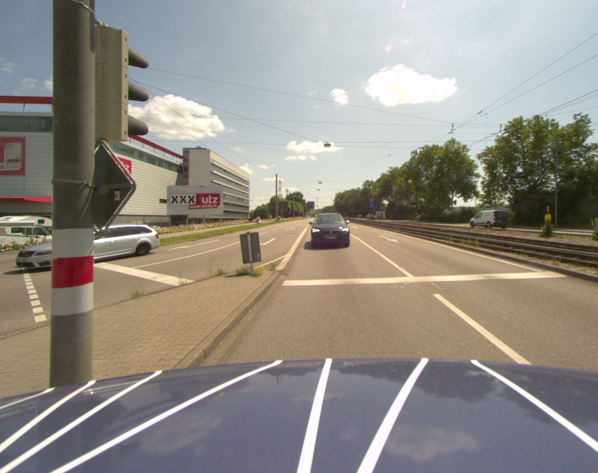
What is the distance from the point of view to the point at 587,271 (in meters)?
7.13

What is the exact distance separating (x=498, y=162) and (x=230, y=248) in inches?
1500

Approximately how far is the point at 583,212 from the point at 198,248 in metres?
37.8

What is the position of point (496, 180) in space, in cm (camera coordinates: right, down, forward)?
(2726, -760, 3580)

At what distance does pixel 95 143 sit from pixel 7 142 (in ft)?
290

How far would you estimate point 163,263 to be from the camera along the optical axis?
11.6 meters

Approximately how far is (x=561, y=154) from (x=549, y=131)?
320 cm

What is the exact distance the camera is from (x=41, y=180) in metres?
65.9

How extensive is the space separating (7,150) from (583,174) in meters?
99.6

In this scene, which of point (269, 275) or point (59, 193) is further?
point (59, 193)

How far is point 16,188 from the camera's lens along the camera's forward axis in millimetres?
66501

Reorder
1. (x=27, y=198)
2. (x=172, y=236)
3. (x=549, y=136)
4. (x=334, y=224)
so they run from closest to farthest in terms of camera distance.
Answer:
(x=334, y=224), (x=172, y=236), (x=549, y=136), (x=27, y=198)

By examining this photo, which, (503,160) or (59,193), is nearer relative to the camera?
(503,160)

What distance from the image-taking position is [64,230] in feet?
144

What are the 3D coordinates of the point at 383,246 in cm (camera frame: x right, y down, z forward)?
(398, 48, 1276)

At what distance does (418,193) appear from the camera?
73.6 meters

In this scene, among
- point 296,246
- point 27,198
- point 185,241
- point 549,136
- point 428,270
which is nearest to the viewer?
point 428,270

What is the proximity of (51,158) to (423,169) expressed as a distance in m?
80.0

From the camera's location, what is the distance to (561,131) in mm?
28883

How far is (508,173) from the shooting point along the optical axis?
108 ft

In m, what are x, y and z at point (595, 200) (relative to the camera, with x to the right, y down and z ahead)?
(30.87, -3.62, 25.96)

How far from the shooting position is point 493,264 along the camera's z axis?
765 centimetres

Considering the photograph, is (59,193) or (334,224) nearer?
(334,224)
